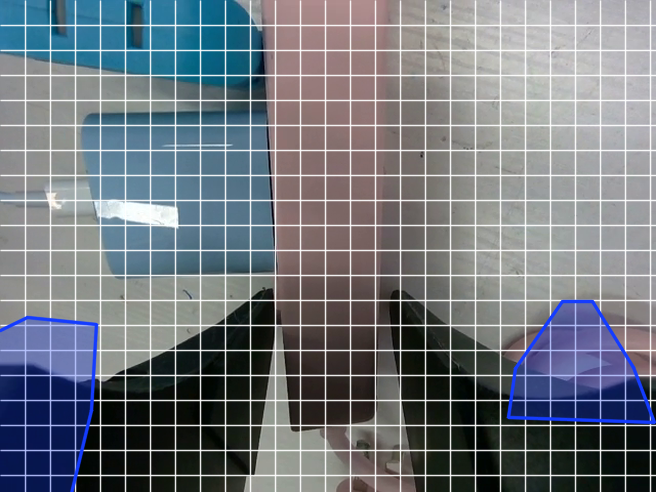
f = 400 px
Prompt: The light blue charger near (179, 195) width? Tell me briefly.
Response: Measured across, the light blue charger near (179, 195) comes to 0.047 m.

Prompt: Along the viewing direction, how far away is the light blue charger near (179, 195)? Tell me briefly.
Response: The light blue charger near (179, 195) sits 0.105 m from the camera.

